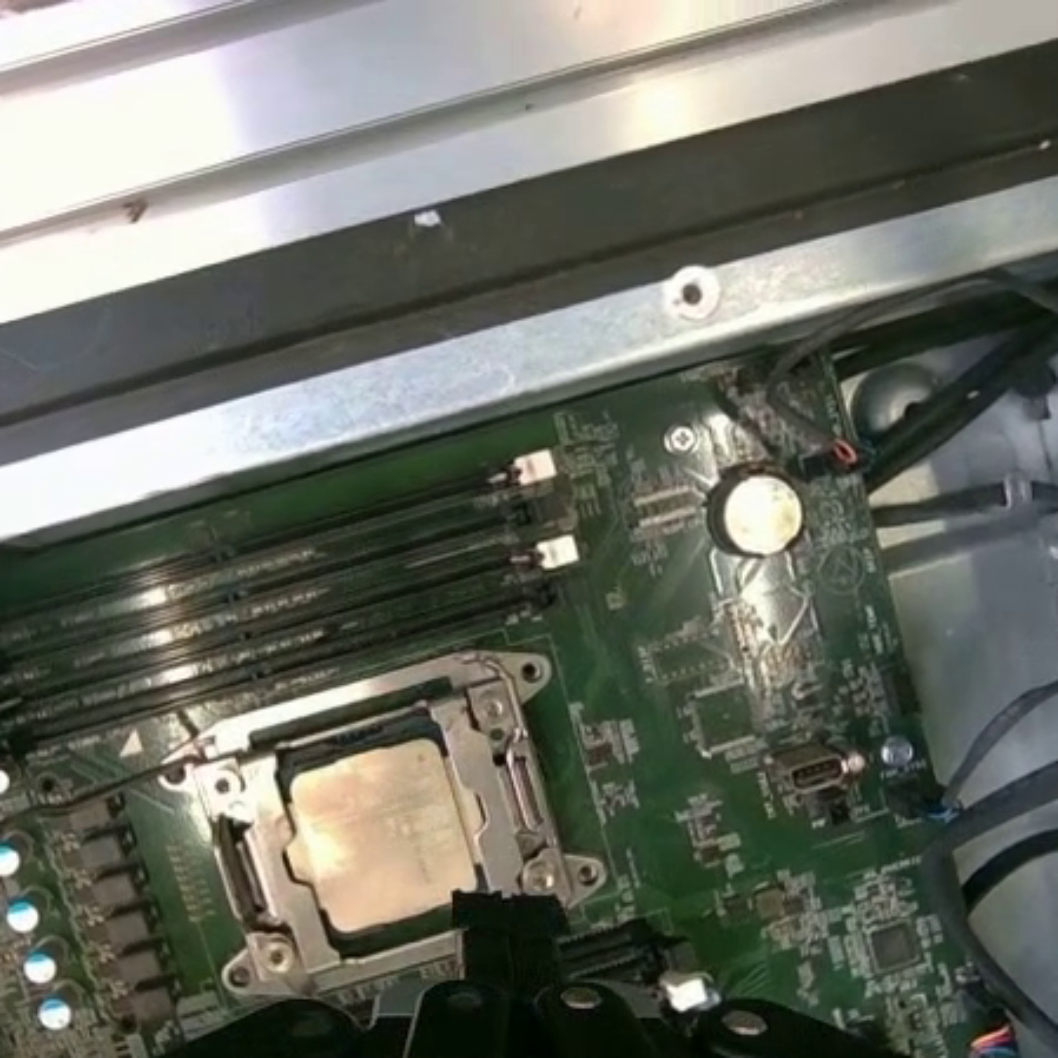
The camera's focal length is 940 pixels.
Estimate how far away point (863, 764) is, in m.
0.237
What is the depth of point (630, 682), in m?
0.245
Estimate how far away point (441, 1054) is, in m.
0.098
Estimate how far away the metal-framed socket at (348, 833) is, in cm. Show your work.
True size ≈ 8.6 cm
Edges: (218, 868), (544, 782)
Size in the image = √((544 - 218)² + (868 - 782)²) = 337 px
Distance = focal length · true size / size in the image = 940 · 8.6 / 337 = 24.0 cm
